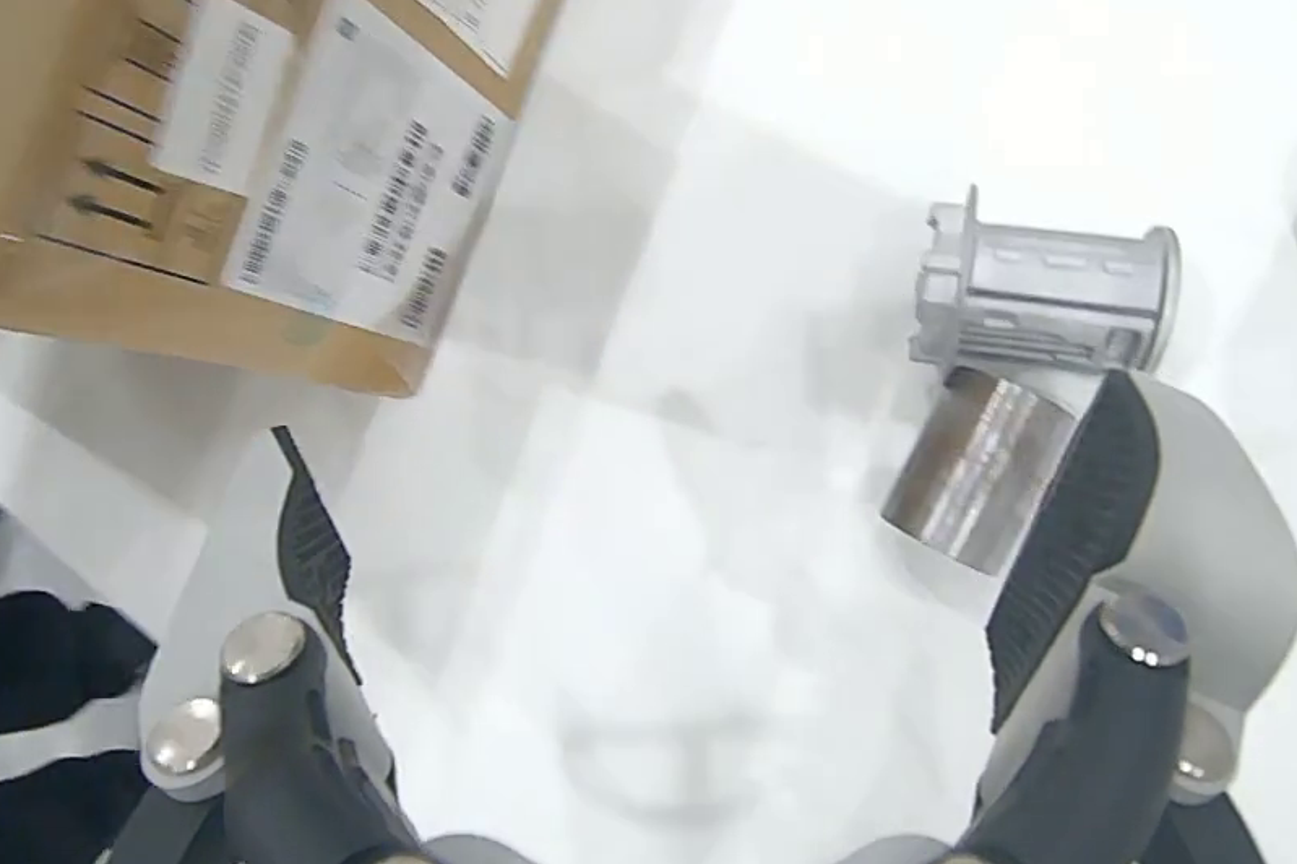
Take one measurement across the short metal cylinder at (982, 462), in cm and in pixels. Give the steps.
True size ≈ 5.3 cm
Endpoints: (939, 553), (1019, 386)
Size in the image = √((1019 − 939)² + (553 − 386)²) = 185 px
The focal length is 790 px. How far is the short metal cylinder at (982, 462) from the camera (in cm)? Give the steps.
Depth = focal length × true size / size in the image = 790 × 5.3 / 185 = 22.6 cm
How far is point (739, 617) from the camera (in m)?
0.268
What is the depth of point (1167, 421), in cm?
8.7
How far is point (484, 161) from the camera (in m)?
0.316
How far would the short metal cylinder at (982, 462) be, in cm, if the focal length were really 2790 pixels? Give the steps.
Depth = focal length × true size / size in the image = 2790 × 5.3 / 185 = 79.9 cm
